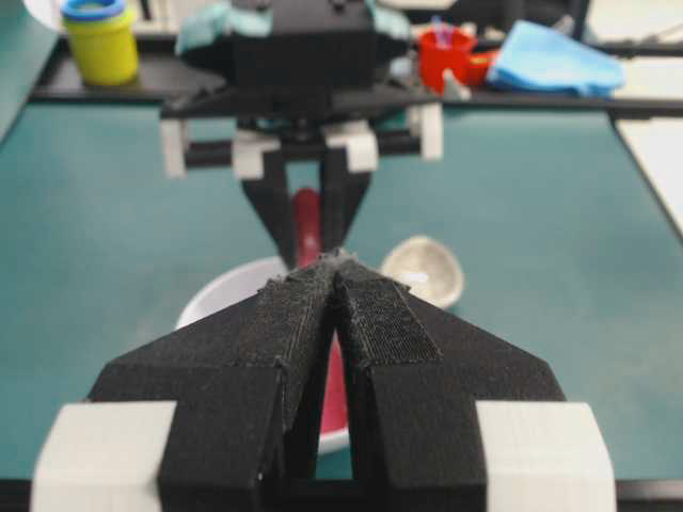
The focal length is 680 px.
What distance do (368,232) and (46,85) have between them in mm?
401

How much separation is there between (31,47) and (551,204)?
1.850ft

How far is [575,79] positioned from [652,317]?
0.358 meters

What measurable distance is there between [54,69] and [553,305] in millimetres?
579

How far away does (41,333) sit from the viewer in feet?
1.467

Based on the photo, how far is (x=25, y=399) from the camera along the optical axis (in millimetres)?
405

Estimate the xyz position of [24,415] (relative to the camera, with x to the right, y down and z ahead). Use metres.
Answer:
(-0.179, 0.096, 0.396)

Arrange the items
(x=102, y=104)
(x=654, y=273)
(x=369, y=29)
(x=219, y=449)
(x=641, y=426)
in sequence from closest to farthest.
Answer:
(x=219, y=449) → (x=369, y=29) → (x=641, y=426) → (x=654, y=273) → (x=102, y=104)

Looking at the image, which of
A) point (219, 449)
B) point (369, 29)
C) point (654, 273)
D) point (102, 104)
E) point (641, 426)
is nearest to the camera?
point (219, 449)

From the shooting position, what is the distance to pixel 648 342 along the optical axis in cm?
45.5

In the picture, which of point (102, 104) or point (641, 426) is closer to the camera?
point (641, 426)

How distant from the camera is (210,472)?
0.176ft

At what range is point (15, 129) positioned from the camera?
646 millimetres

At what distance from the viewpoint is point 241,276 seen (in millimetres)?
428

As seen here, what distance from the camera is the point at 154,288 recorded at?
482mm

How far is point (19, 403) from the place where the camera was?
40.3cm

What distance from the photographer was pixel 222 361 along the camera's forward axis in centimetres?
6.7

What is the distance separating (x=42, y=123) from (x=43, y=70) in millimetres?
108

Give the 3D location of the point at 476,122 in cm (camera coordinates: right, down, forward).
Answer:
(14.9, -13.2, 69.0)

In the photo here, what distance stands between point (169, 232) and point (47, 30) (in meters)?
0.394

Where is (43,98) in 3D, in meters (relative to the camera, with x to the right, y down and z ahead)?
(-0.290, -0.155, 0.687)

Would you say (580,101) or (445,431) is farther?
(580,101)

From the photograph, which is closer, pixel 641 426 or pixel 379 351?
pixel 379 351
